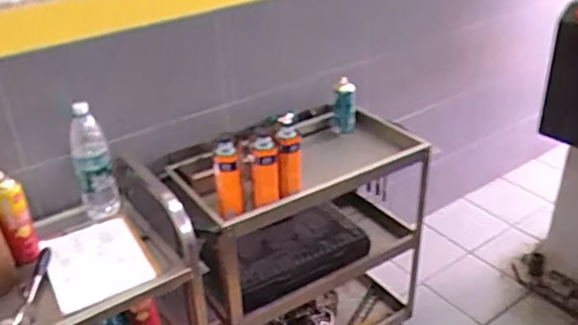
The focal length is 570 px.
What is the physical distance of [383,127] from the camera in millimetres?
1833

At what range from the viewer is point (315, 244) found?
69.69 inches

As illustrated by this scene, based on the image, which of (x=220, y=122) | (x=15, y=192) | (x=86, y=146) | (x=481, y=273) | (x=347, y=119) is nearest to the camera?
(x=15, y=192)

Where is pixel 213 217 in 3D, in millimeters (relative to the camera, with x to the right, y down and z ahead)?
(-188, 136, 1414)

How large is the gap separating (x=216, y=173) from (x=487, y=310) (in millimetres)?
1401

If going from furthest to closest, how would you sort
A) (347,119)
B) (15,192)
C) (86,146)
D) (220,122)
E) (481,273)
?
(481,273) > (347,119) > (220,122) > (86,146) > (15,192)

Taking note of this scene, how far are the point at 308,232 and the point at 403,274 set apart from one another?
28.03 inches

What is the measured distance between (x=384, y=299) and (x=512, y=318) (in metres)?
0.502

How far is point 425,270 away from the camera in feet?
8.656

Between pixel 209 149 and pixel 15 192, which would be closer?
pixel 15 192

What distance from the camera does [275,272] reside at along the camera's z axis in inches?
66.58

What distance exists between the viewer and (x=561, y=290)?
87.84 inches

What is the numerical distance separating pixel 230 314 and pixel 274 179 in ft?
1.260

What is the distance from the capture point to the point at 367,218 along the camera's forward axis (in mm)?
2011

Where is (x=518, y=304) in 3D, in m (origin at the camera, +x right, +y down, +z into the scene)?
(0.906, 0.561, 2.252)

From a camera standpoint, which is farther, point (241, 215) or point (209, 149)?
point (209, 149)

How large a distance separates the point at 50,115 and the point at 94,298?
1.559 ft

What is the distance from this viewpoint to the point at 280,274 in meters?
1.683

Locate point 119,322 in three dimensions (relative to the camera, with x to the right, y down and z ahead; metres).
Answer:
(-0.434, 0.409, 1.461)

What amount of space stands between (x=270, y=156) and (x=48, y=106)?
570 millimetres

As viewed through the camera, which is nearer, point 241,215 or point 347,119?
point 241,215

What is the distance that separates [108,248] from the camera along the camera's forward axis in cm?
142.3

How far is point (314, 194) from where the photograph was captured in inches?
60.72
